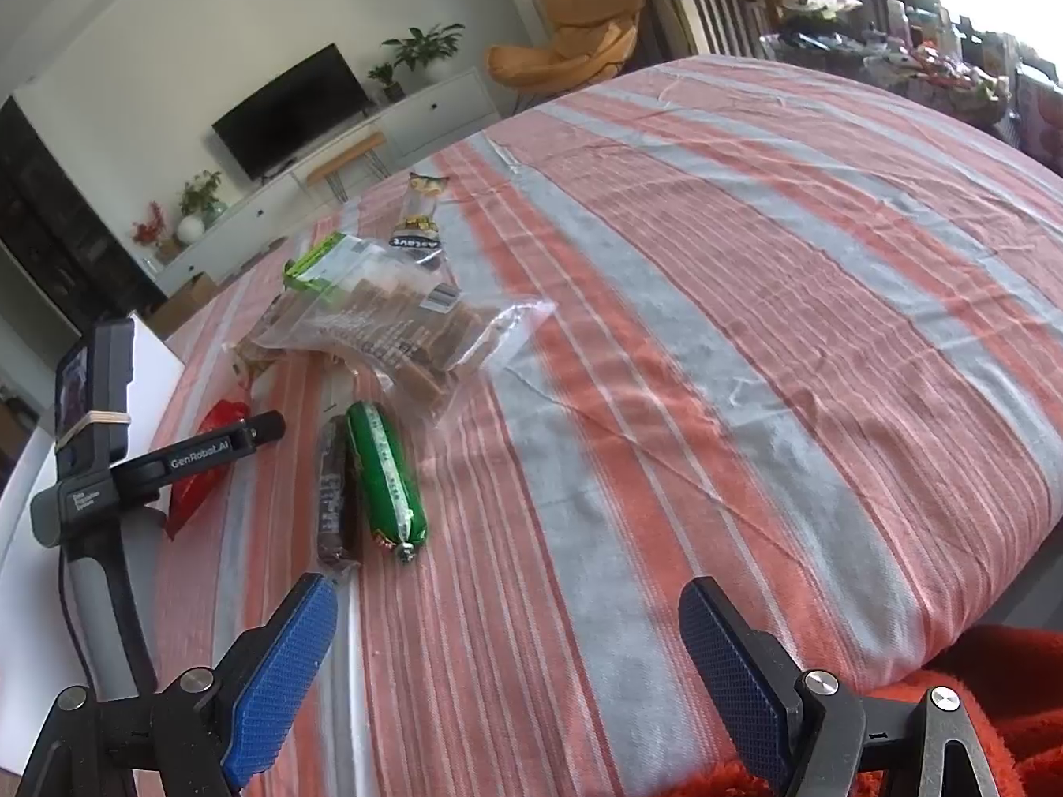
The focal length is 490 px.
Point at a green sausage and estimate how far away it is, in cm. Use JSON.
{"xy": [388, 489], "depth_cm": 19.9}
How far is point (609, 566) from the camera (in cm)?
16.2
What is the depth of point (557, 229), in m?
0.319
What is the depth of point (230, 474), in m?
0.304
